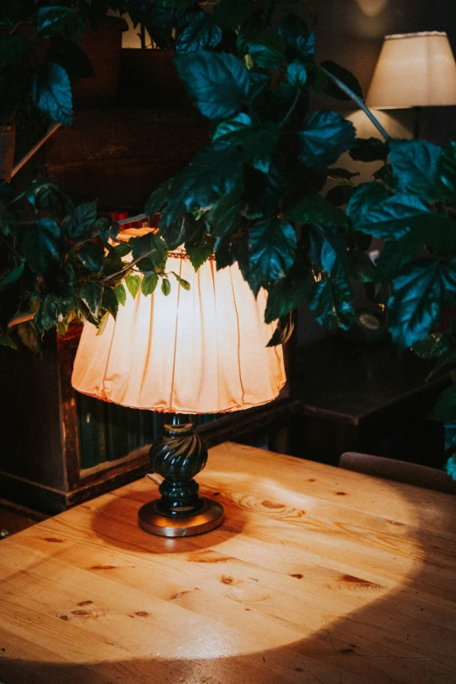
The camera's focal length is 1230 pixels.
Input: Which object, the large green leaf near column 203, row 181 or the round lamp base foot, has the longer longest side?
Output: The round lamp base foot
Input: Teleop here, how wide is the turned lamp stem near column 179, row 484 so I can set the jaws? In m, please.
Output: 0.09 m
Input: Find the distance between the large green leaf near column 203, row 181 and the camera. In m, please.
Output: 1.23 m
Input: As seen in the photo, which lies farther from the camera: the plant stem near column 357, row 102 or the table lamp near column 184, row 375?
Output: The table lamp
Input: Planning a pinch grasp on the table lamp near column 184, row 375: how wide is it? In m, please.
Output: 0.30 m
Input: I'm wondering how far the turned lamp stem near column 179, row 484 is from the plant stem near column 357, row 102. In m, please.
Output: 0.76 m
